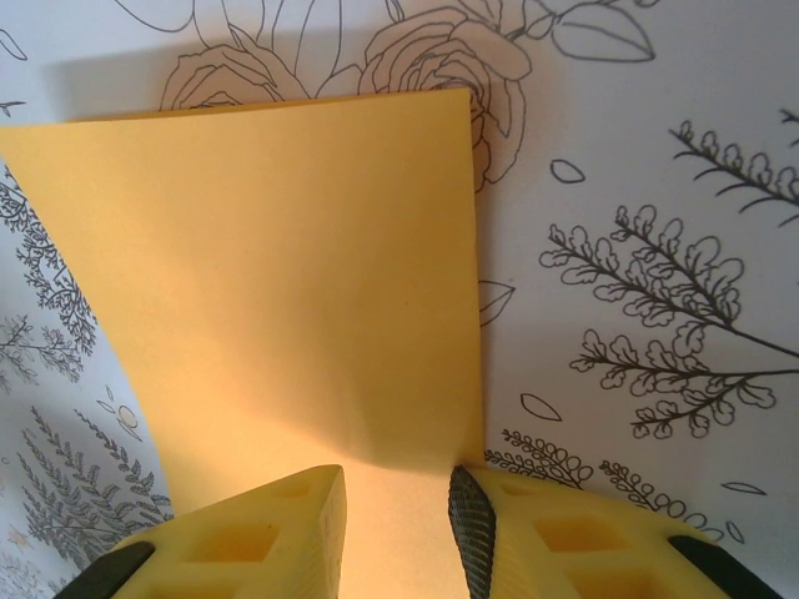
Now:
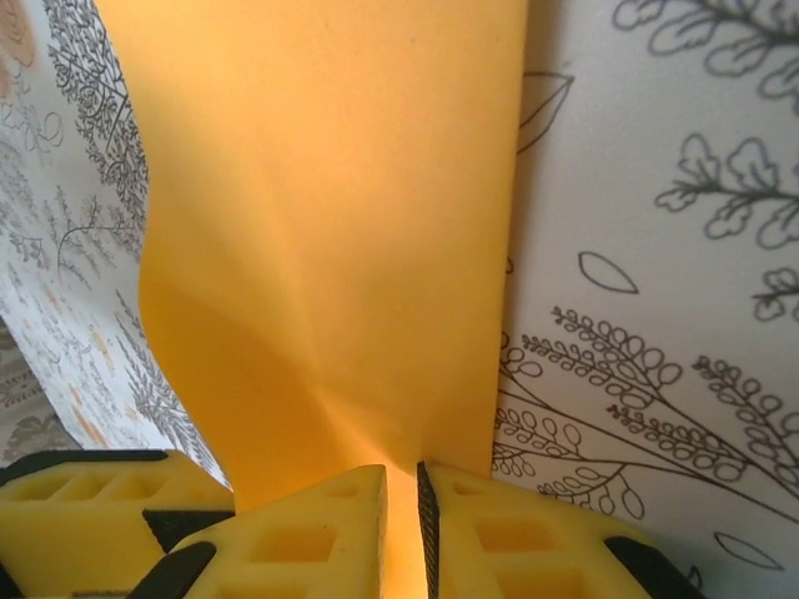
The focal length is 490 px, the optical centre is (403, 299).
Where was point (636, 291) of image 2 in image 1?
[560, 419]
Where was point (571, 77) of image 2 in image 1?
[513, 288]
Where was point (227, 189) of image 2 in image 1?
[209, 328]
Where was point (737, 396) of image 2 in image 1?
[627, 485]
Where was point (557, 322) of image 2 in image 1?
[506, 439]
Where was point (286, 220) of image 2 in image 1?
[270, 358]
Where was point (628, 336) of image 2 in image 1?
[556, 448]
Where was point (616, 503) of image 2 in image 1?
hidden
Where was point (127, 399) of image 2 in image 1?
[16, 523]
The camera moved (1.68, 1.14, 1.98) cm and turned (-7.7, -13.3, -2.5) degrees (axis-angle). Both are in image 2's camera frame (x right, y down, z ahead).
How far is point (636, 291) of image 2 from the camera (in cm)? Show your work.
In image 1: (560, 419)
Lens distortion: small
With the camera's turn undone = (560, 419) rotated by (7.7, 13.3, 2.5) degrees = (687, 370)
Parallax in y = 370 - 291 = 79 px
Pixels from centre = 370 - 299 = 71 px
Depth = (focal length * move down - pixels from centre * move ahead) / parallax = (490 * 1.14 - 71 * 1.98) / 79 = (558.6 - 140.58) / 79 = 418.02 / 79 = 5.3 cm
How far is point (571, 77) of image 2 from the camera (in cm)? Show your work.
In image 1: (513, 288)
Lens distortion: small
With the camera's turn undone = (513, 288) rotated by (7.7, 13.3, 2.5) degrees = (646, 225)
Parallax in y = 225 - 77 = 148 px
Pixels from centre = 225 - 299 = -74 px
Depth = (focal length * move down - pixels from centre * move ahead) / parallax = (490 * 1.14 - (-74) * 1.98) / 148 = (558.6 - (-146.52)) / 148 = 705.12 / 148 = 4.8 cm
